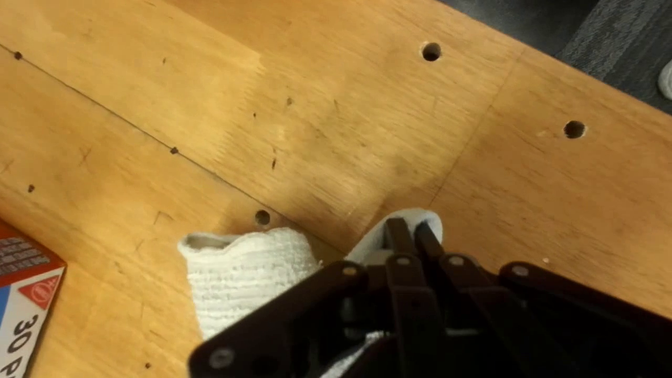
Between the spot at x=286, y=303 and the spot at x=177, y=238, the nearer to the camera turns out to be the spot at x=286, y=303.
Measured from the camera, the farther of the spot at x=480, y=212 and the spot at x=166, y=104 is the spot at x=166, y=104.
The camera is separated from the spot at x=405, y=313 by 9.3 cm.
The estimated depth of the spot at x=148, y=353 from the camera is 25.9 cm.
The distance between the lens and the spot at x=429, y=318 is 9.2 cm.
The spot at x=429, y=318 lies at a distance from the spot at x=148, y=353 of about 23.8 cm.
